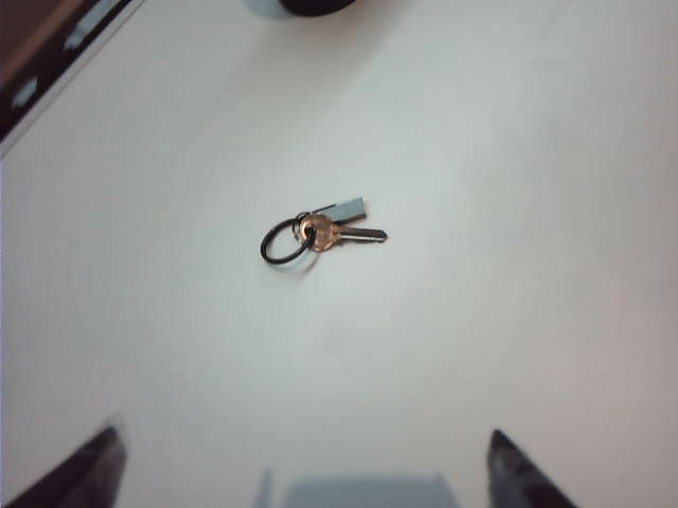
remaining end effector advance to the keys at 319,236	197 mm
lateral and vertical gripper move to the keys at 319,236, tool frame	10 mm left and 53 mm down
